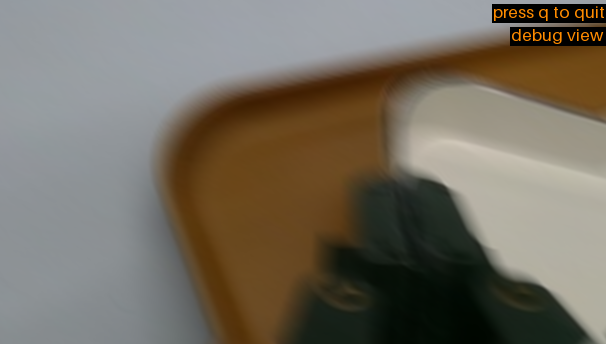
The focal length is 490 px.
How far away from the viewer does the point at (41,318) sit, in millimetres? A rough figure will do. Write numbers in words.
one hundred twenty-five millimetres
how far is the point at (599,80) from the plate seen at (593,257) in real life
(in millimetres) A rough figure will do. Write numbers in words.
ninety-nine millimetres
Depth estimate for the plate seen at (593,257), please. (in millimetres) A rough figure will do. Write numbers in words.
one hundred fifty-five millimetres
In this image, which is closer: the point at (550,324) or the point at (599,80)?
the point at (550,324)
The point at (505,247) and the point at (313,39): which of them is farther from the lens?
the point at (313,39)
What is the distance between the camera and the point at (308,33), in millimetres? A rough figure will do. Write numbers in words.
two hundred eleven millimetres
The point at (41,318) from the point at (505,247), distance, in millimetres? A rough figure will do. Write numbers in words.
one hundred thirty-two millimetres
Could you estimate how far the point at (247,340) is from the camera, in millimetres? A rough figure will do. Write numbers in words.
one hundred twenty-three millimetres
